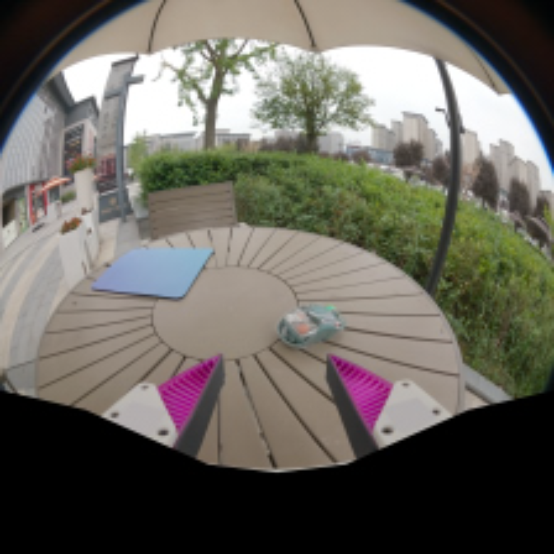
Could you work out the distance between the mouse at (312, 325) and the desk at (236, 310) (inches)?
4.9in.
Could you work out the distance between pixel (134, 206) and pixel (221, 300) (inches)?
160.5in.
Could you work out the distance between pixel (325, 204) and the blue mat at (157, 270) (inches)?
77.7in.
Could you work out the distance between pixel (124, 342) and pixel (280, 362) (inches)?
9.0in.
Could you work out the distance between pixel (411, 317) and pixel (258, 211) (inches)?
97.0in.
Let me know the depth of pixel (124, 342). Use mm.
247mm.
